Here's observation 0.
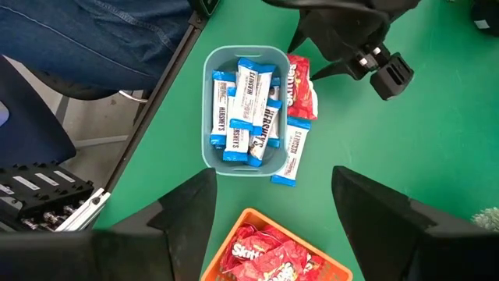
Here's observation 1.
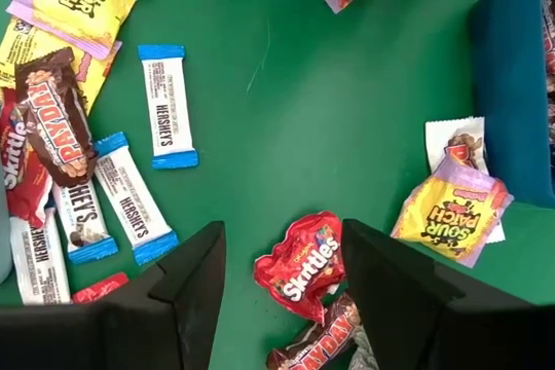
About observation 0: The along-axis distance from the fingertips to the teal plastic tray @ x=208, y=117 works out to 216 millimetres.
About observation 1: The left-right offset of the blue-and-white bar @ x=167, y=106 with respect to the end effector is 72 millimetres to the left.
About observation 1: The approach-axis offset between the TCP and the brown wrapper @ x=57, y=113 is 125 millimetres.
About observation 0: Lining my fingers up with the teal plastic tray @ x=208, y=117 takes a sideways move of 61 millimetres to the left.
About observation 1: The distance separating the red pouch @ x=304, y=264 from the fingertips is 142 millimetres.
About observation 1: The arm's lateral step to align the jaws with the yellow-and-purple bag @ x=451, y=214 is 136 millimetres to the right.
